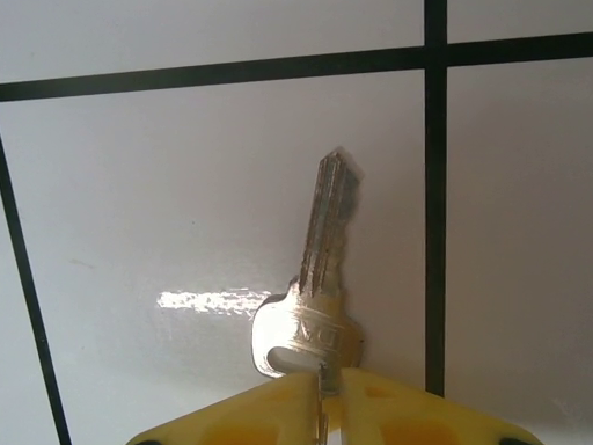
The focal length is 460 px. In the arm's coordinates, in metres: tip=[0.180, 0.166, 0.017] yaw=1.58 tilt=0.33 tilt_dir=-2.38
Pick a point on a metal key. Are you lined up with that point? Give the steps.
Metal key: pixel (321, 277)
Where the gripper would land: (336, 371)
Error right in the image ~ -0.003 m
Error up in the image ~ 0.021 m
Image right, in the arm's axes = (cos(yaw), sin(yaw)) = (cos(1.58), sin(1.58)) = (-0.009, 1.000)
Image up, in the arm's axes = (-sin(yaw), cos(yaw)) = (-1.000, -0.009)
Move = error right * image right + error up * image up = -0.003 * (-0.009, 1.000) + 0.021 * (-1.000, -0.009) = (-0.021, -0.003) m
Goal = tip + move = (0.180, 0.166) + (-0.021, -0.003) = (0.159, 0.163) m
Length of the move = sqrt((-0.021)**2 + (-0.003)**2) = 0.021 m
Lined up (within 0.02 m)? 0.021 >= 0.02, so no
